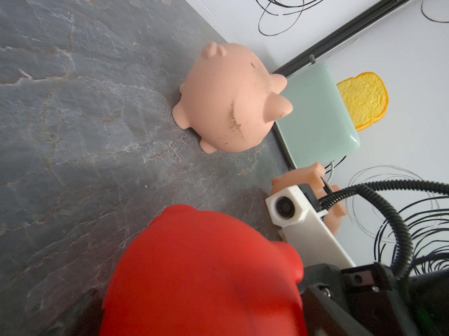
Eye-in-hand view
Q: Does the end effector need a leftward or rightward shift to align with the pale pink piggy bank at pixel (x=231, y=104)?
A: right
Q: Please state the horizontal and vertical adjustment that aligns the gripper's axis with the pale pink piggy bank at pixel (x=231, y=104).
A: right by 1.2 in / up by 1.9 in
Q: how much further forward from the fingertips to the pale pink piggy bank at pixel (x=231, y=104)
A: 6.0 in
